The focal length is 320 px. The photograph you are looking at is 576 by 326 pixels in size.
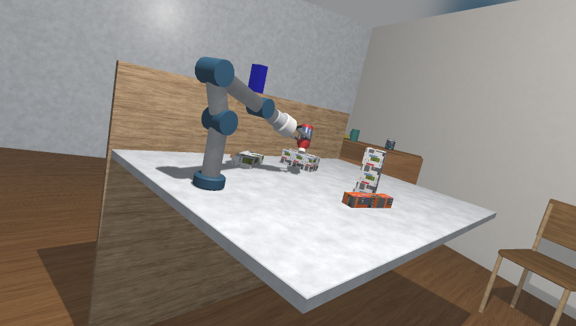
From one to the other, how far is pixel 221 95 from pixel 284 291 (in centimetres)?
54.3

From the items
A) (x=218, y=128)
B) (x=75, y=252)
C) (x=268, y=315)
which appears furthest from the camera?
(x=75, y=252)

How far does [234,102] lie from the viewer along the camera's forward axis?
1432 millimetres

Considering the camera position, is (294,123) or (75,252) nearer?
(294,123)

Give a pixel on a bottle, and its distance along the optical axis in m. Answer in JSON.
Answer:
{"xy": [303, 139], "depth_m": 1.293}

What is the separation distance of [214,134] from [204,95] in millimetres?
490

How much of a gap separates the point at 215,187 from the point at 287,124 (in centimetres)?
41.0

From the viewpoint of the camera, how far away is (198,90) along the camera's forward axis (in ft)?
4.252

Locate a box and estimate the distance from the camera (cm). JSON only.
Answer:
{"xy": [370, 170], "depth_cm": 119.3}

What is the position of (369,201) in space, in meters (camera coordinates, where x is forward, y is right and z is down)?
(1.086, 0.277, 0.131)

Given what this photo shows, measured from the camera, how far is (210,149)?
0.906 meters

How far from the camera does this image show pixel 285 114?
1220 mm

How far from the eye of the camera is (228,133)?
35.61 inches

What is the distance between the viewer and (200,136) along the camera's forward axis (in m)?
1.361

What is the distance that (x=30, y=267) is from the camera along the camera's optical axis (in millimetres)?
1661

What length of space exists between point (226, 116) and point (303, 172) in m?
0.647

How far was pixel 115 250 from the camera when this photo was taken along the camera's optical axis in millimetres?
1239

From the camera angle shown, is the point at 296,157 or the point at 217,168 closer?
the point at 217,168

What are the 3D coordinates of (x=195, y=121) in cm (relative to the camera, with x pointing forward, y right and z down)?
(132.7, -38.3, -17.1)
